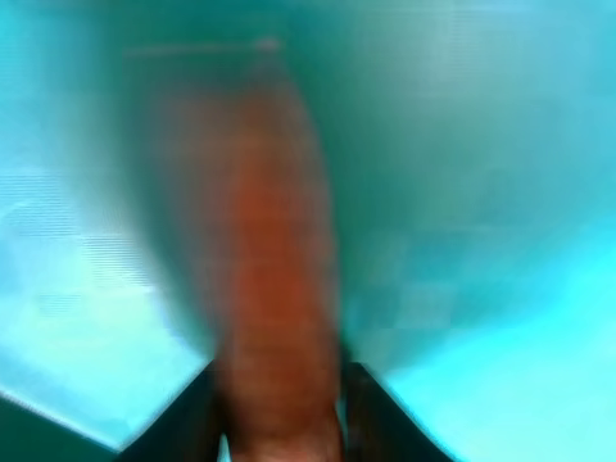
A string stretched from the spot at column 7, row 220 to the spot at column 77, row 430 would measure 0.057 m.
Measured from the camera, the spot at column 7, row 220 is 0.073 m away.
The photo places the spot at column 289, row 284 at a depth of 0.078 m.
